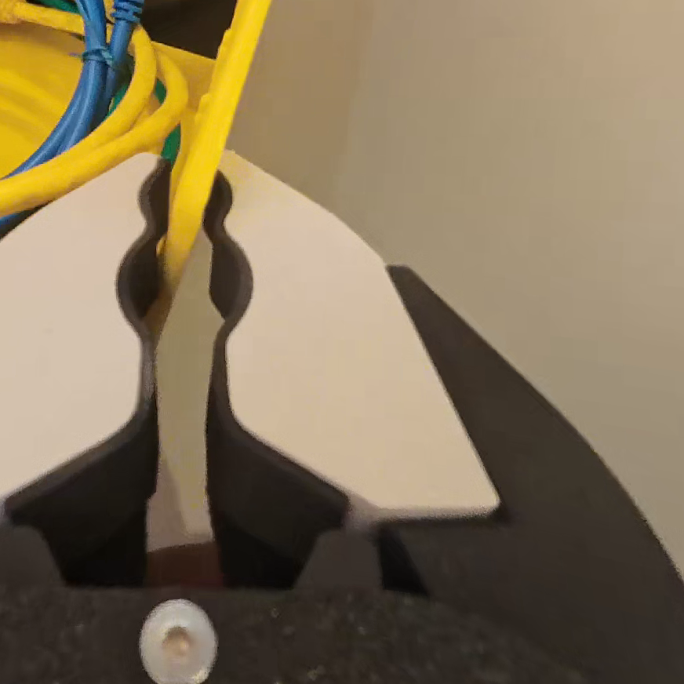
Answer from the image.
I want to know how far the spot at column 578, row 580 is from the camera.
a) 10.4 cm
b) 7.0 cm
b
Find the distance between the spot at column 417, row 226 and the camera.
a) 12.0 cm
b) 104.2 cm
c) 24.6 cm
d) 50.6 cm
c
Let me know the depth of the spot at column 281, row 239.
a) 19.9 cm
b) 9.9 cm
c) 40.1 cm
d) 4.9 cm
b
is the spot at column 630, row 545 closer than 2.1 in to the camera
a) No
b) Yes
a
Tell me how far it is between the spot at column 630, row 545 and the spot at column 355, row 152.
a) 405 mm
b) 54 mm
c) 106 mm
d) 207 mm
d
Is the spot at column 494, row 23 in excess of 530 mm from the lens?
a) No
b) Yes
a
